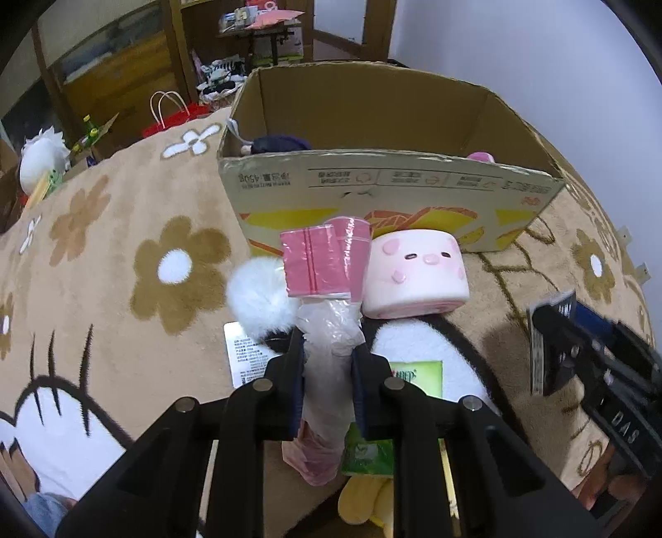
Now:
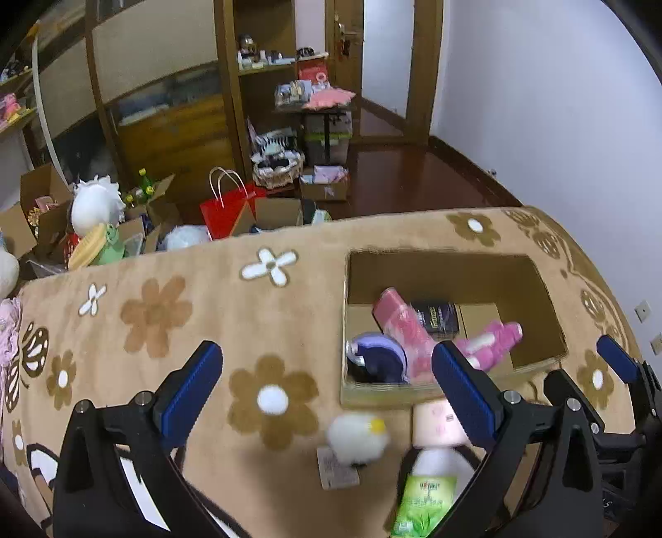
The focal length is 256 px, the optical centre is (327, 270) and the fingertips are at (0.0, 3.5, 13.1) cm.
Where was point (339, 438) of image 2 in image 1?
[239, 294]
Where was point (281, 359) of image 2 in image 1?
[189, 218]
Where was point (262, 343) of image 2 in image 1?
[171, 208]
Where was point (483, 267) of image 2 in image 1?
[432, 92]
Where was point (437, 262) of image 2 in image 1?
[370, 78]
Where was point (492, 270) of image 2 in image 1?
[445, 99]
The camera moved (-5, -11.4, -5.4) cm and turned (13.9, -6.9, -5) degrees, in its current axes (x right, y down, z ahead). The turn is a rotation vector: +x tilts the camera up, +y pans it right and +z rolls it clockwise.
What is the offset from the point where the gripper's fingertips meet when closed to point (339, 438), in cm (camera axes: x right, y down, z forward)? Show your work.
Same point in image 1: (239, 294)
Lens distortion: too large to triangulate
Estimated depth ≈ 20.0 cm
Right of the camera ≈ 1.1 cm
Down from the camera ≈ 15.6 cm
From the fingertips = (right, down, depth) − fingertips = (1.1, 15.6, 20.0) − (0.0, 3.5, 13.1) = (1.1, 12.1, 6.9) cm
If I closed now, would that point be between the fingertips? no
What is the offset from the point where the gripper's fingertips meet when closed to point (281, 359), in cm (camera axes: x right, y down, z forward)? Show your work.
Same point in image 1: (189, 218)
Lens distortion: too large to triangulate
Estimated depth ≈ 30.0 cm
Right of the camera ≈ -5.7 cm
Down from the camera ≈ 11.0 cm
From the fingertips = (right, down, depth) − fingertips = (-5.7, 11.0, 30.0) − (0.0, 3.5, 13.1) = (-5.7, 7.5, 16.9) cm
If I closed now, would that point be between the fingertips? no
